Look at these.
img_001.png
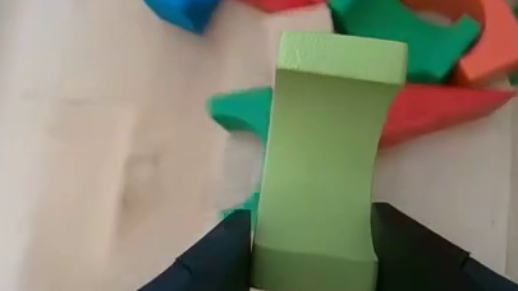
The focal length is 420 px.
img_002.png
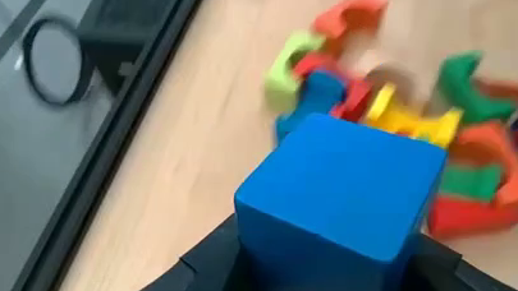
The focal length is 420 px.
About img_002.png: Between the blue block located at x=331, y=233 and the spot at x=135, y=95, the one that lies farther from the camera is the spot at x=135, y=95.
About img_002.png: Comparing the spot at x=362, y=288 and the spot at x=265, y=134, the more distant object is the spot at x=265, y=134.
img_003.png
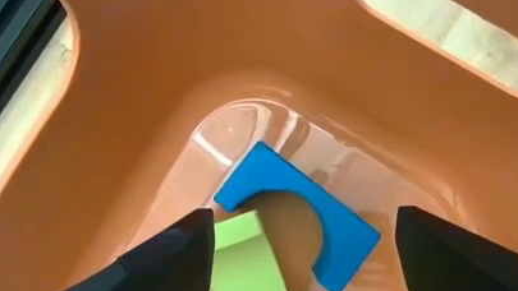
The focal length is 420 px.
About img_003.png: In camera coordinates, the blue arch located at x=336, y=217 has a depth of 6.1 inches.
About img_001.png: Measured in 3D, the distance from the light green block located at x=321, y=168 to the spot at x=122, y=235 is 5.7 inches.
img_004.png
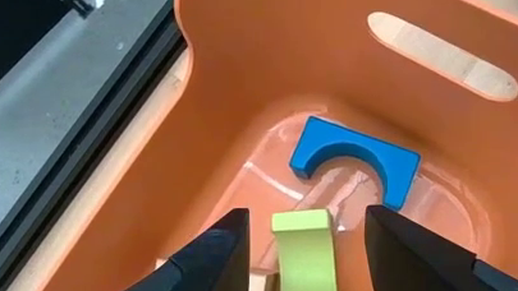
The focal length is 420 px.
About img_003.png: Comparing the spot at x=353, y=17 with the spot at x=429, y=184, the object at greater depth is the spot at x=429, y=184.
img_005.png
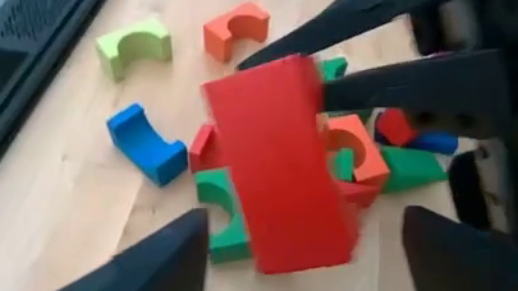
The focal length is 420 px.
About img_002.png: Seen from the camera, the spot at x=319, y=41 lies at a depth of 13.6 inches.
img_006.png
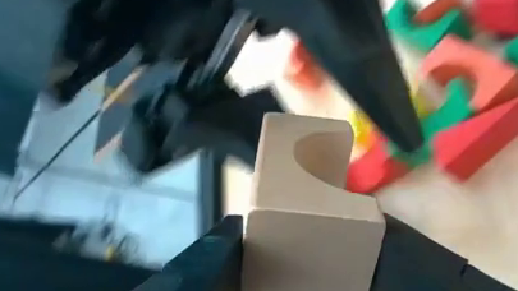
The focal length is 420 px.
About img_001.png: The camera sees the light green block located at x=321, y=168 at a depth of 4.1 inches.
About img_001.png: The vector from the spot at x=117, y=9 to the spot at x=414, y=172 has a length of 7.3 inches.
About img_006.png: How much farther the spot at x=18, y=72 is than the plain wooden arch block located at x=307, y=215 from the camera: 1.9 inches.
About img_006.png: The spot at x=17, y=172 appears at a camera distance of 156.4 inches.
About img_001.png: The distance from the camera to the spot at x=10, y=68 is 9.7 inches.
